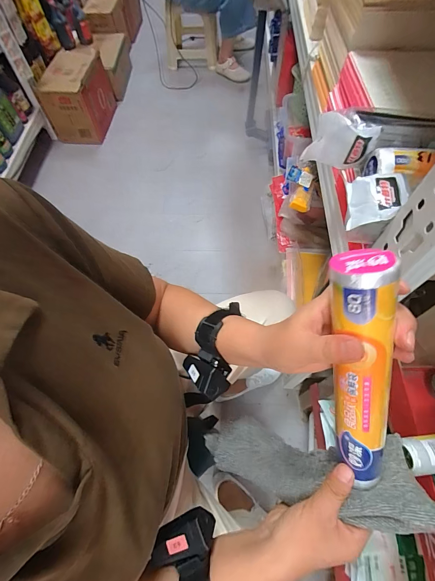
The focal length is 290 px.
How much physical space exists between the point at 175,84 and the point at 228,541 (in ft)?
7.293

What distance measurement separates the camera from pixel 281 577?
0.897ft

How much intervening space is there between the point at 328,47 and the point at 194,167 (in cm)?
96.9

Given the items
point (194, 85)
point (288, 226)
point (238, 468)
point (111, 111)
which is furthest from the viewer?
point (194, 85)

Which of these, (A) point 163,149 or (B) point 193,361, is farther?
(A) point 163,149

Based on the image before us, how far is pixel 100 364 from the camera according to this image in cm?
24.9

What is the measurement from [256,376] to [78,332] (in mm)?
763

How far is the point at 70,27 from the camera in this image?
4.843ft

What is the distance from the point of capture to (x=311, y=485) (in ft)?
1.030

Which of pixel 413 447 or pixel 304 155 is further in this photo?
pixel 304 155

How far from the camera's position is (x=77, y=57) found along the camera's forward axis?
1379mm

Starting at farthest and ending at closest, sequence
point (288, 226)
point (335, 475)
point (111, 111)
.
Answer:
point (111, 111) → point (288, 226) → point (335, 475)

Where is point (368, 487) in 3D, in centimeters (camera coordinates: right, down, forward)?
(15.5, 20.2, 30.3)

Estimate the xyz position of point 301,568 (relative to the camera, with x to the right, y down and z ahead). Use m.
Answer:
(0.078, 0.258, 0.275)

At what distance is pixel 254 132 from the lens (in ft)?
4.850

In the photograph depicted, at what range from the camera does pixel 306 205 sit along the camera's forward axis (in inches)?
30.14

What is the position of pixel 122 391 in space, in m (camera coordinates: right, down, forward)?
(-0.085, 0.090, 0.264)

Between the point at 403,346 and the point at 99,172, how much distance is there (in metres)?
1.592

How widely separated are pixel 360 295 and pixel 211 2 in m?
1.942

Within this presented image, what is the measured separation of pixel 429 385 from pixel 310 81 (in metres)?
0.764

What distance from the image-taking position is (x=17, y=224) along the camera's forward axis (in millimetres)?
216

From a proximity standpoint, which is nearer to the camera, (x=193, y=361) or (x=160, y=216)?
(x=193, y=361)

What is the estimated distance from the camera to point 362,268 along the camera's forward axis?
0.202 meters
